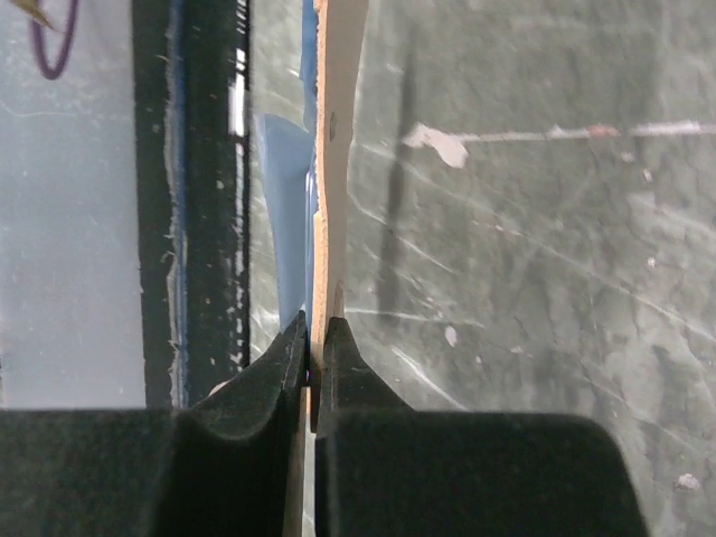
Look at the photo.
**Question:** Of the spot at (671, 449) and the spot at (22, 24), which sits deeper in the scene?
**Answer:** spot at (22, 24)

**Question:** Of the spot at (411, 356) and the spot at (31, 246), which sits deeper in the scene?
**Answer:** spot at (31, 246)

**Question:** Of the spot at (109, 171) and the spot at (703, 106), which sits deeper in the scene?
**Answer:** spot at (109, 171)

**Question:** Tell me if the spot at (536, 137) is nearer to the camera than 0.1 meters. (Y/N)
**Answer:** N

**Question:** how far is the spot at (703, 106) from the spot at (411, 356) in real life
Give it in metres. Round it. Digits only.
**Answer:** 0.14

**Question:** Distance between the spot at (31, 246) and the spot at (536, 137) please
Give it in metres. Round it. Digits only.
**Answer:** 0.53

